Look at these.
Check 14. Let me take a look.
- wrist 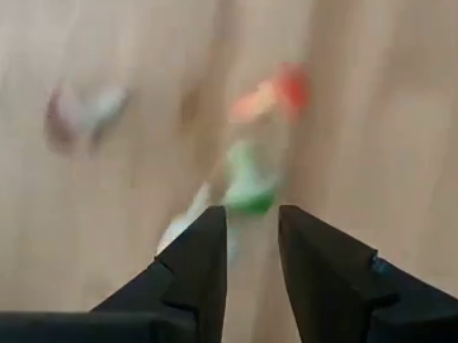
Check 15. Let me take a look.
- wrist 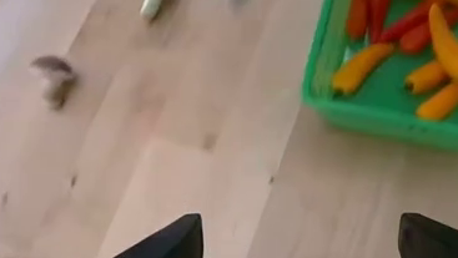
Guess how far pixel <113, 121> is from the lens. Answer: About 30.0 cm.
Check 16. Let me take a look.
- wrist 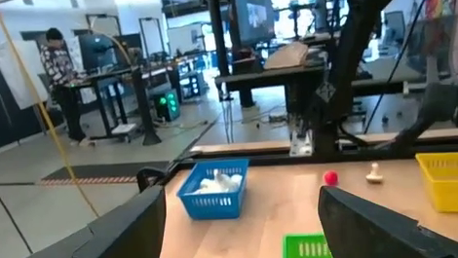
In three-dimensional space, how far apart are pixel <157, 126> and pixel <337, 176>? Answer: About 451.3 cm.
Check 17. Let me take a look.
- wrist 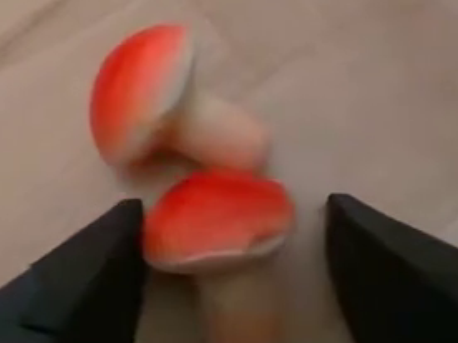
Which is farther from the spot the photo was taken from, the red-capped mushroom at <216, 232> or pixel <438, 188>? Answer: Pixel <438, 188>.
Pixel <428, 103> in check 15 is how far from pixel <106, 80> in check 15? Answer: About 22.7 cm.
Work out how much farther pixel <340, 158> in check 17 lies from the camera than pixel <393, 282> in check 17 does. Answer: About 3.2 cm.
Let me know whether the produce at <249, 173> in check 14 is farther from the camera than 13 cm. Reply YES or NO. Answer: YES.
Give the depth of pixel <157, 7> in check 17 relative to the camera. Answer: About 11.8 cm.
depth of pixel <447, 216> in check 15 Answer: About 23.1 cm.
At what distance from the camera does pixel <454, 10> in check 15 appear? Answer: About 27.3 cm.
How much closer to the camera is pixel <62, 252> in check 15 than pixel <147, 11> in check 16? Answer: 486.5 cm.
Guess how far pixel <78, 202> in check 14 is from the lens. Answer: About 19.8 cm.
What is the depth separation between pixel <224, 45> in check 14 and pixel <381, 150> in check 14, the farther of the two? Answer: About 3.2 cm.
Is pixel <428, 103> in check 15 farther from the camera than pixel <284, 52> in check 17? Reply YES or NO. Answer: YES.
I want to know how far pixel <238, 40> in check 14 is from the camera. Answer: About 20.2 cm.
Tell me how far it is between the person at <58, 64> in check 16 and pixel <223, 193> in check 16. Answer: About 450.8 cm.
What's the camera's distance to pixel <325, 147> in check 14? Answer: About 22.5 cm.
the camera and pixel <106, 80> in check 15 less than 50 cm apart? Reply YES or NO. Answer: YES.
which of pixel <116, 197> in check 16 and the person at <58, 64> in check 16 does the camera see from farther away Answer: The person at <58, 64> in check 16.
